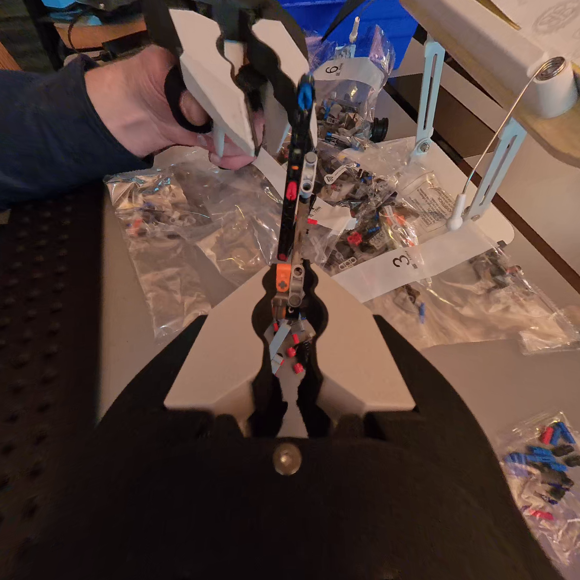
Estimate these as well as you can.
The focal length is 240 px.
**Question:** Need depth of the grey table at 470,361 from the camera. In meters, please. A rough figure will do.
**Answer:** Approx. 0.24 meters.

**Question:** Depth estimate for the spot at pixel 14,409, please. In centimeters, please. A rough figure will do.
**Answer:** Approx. 19 centimeters.

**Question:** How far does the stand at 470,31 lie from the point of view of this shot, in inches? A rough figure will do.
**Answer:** Approx. 7 inches.

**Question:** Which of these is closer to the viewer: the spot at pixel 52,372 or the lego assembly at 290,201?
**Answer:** The lego assembly at 290,201.

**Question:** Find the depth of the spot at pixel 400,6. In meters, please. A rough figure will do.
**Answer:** Approx. 0.40 meters.

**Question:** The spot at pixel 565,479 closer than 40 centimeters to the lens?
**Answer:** Yep.

